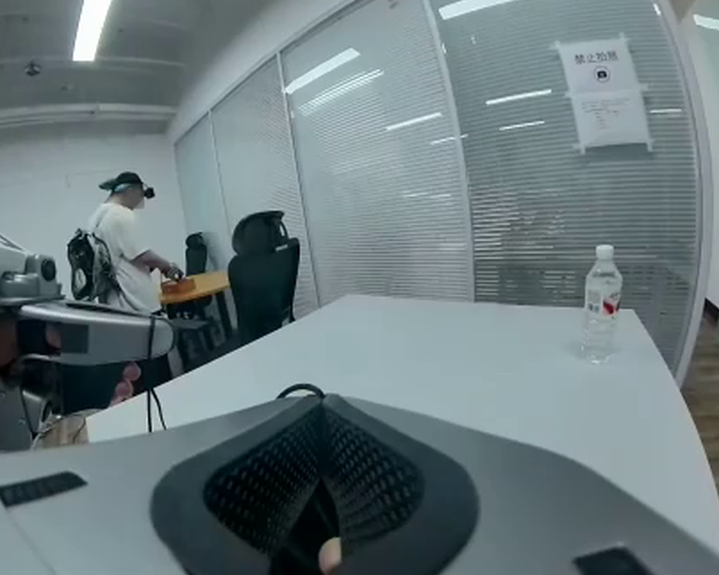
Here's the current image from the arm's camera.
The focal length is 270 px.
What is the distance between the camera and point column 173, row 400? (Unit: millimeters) 497 millimeters
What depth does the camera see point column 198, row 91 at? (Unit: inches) 82.3 inches
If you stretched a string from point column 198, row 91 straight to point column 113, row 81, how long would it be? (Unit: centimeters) 126.3 centimeters
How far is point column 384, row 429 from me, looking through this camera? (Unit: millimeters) 85 millimeters
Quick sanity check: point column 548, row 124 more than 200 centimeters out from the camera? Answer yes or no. no
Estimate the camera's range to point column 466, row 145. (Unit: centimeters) 114.6 centimeters
